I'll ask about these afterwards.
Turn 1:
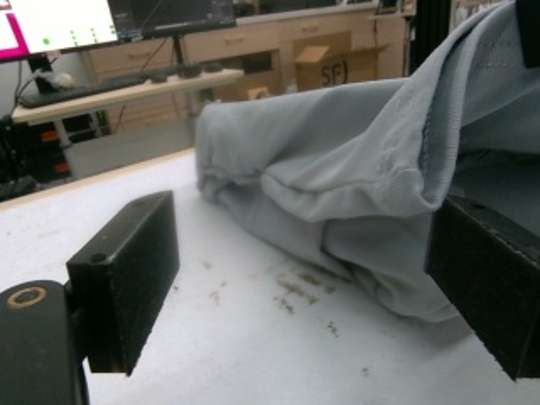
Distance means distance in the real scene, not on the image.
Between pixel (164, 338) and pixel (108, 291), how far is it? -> 0.11 m
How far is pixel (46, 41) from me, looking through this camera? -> 1.37 m
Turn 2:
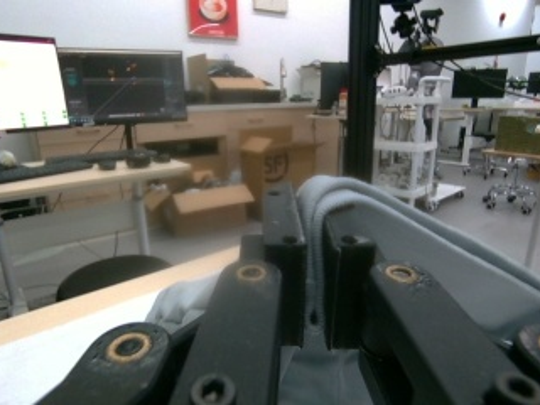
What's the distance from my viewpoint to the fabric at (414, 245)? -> 0.13 m
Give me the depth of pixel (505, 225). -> 2.57 m
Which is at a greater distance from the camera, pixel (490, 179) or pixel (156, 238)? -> pixel (490, 179)
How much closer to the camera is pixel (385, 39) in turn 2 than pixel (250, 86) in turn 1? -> 1.27 m
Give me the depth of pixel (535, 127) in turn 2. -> 1.17 m
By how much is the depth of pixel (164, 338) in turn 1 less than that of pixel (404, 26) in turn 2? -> 1.04 m
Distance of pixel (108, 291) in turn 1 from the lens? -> 0.07 m
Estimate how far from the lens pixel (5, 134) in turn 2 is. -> 1.39 m
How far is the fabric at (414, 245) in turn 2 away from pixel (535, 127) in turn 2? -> 1.33 m
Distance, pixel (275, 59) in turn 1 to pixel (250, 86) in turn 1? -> 0.31 m
